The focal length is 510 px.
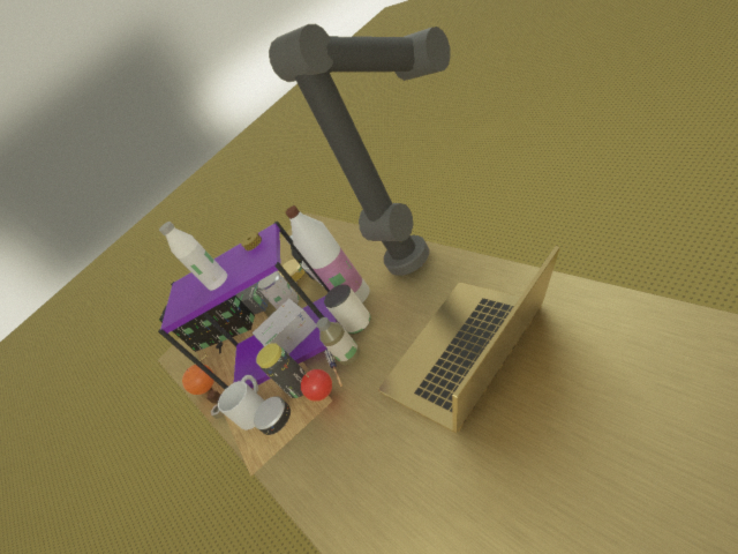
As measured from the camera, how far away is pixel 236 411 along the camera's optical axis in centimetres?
117.7

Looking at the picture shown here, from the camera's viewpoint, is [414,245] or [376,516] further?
[414,245]

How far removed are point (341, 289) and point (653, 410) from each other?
2.284 ft

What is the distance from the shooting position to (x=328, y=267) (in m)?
1.262

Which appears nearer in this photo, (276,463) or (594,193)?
(276,463)

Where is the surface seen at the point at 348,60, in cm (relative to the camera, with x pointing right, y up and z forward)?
(-4.3, 45.8, 108.5)

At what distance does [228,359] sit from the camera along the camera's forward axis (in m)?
1.468

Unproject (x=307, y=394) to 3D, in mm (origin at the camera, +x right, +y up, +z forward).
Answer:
(-137, -259, 1134)

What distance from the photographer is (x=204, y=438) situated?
238.6 cm

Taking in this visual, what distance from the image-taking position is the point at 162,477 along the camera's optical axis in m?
2.342

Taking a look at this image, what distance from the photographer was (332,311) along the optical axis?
1223 millimetres

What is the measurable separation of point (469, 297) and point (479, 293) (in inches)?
0.86

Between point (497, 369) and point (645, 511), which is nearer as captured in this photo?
point (645, 511)

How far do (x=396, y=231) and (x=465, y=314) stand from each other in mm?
277

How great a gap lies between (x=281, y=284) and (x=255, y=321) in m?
0.177

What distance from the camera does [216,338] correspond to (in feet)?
5.069

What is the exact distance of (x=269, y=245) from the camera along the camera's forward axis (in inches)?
47.27
